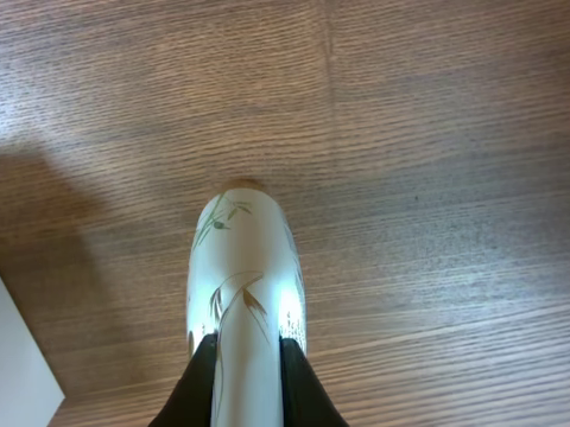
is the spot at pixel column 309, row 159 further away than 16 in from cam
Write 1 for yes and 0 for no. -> 0
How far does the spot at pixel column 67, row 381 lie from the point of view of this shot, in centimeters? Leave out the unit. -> 26.4
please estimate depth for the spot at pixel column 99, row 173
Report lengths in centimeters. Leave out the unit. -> 22.4
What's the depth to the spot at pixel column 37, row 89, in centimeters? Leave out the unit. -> 20.7
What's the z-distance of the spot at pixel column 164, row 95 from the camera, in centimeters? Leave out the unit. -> 21.5
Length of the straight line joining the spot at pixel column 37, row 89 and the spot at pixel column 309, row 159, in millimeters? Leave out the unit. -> 161
